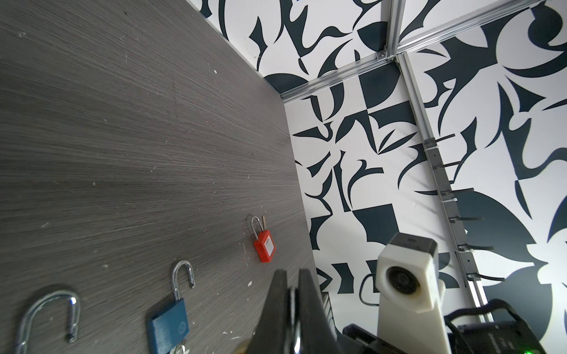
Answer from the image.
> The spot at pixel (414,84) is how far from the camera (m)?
0.660 metres
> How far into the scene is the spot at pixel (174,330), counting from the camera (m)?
0.207 metres
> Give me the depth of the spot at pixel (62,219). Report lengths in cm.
16.0 centimetres
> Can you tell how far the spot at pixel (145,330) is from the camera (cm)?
19.5 centimetres
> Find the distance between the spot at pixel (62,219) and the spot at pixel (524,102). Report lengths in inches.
38.6 inches
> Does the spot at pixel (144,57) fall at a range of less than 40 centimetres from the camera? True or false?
true
